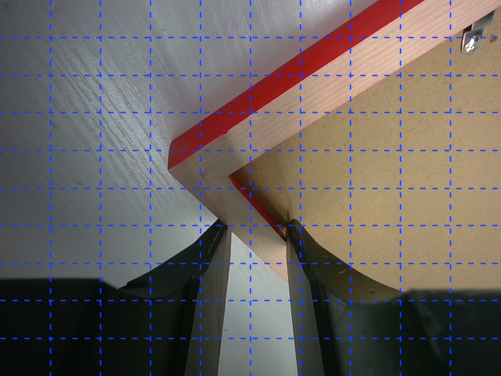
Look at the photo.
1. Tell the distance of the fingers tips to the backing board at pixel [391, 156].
7.1cm.
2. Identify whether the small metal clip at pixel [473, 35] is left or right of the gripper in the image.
Right.
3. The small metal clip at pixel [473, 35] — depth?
10.8cm.
